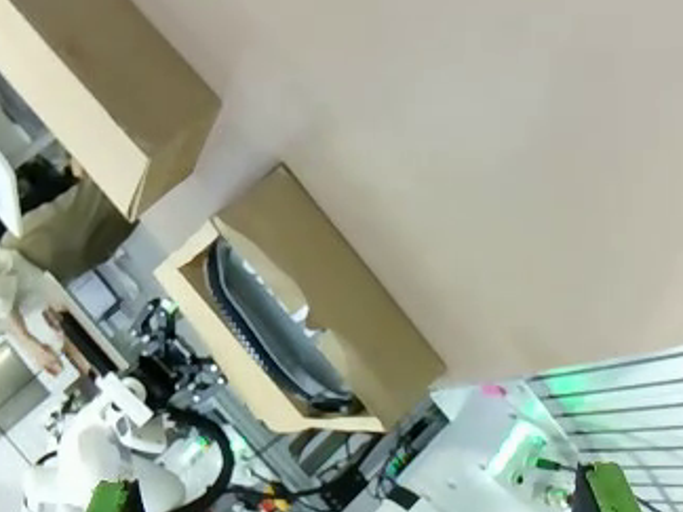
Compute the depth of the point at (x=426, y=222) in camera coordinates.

56.9 cm

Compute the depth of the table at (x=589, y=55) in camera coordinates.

36.2 cm

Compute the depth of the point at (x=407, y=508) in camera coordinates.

89.0 cm

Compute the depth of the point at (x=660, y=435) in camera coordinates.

76.4 cm

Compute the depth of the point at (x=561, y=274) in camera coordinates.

49.4 cm

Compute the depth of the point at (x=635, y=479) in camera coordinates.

85.3 cm

